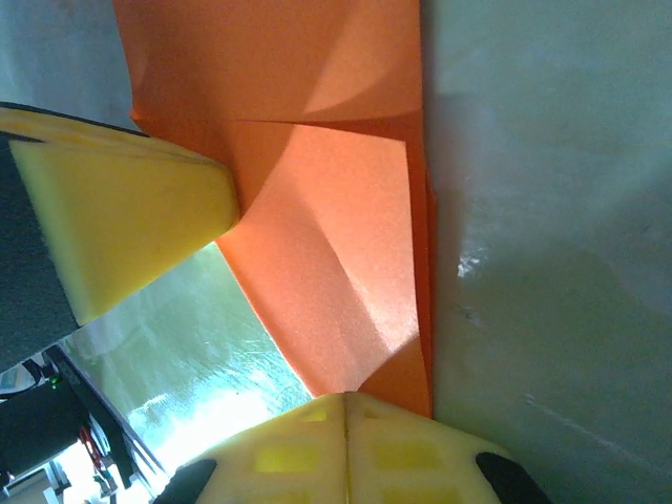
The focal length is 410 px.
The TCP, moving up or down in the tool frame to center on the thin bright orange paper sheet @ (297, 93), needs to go 0.067m up.
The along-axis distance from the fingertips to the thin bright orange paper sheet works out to 0.011m.
